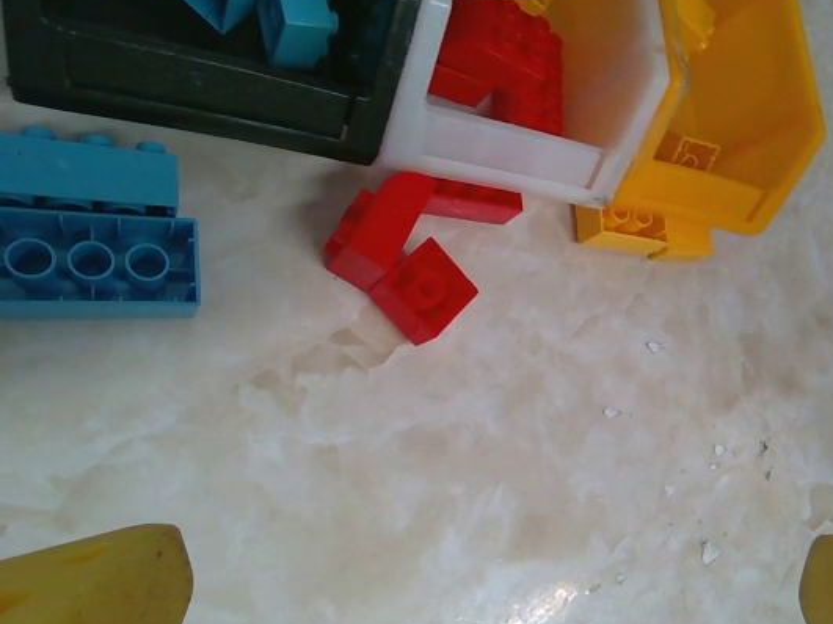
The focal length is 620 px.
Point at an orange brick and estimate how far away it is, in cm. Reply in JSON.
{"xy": [643, 226], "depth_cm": 33.3}
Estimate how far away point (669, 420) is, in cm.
34.0
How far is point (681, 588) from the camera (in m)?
0.319
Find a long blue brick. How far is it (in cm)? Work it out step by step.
Location: (94, 221)
Edge pixels: (100, 214), (100, 315)
Size in the image = 315 - 214 = 101 px
Actual size ~ 3.3 cm
Distance = focal length * actual size / size in the image = 620 * 3.3 / 101 = 20.3 cm
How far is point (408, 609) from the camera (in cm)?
24.7
